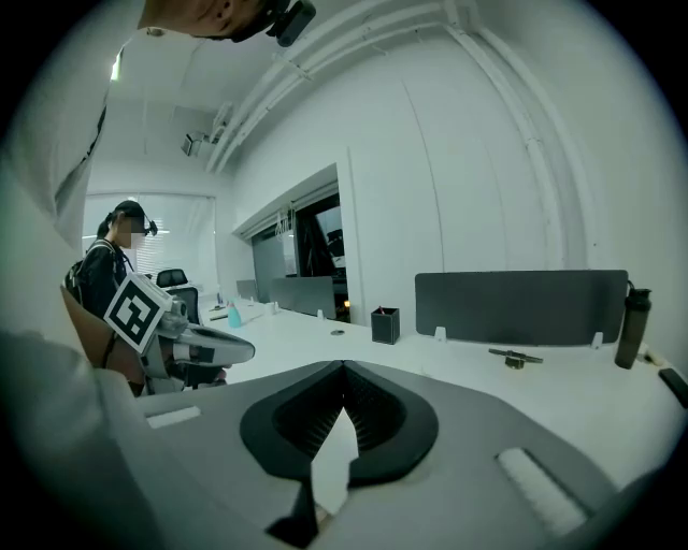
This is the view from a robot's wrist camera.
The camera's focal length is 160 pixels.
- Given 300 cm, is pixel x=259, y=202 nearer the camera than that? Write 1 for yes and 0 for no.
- 1
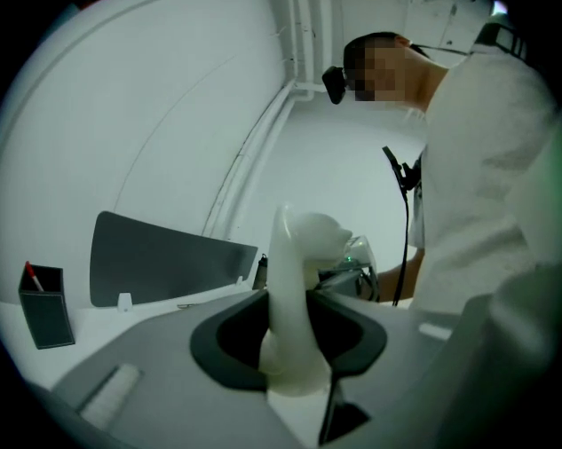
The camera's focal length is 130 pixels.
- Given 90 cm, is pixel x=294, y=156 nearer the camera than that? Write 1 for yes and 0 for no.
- 0
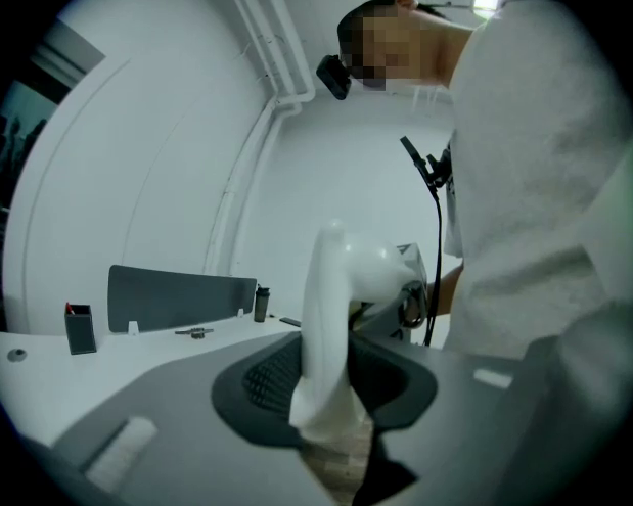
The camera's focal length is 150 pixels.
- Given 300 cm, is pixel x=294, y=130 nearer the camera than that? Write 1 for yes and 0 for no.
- 1
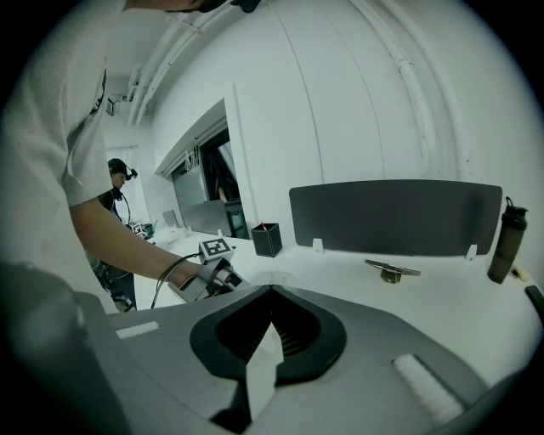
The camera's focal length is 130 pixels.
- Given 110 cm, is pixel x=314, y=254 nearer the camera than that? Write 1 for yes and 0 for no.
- 1
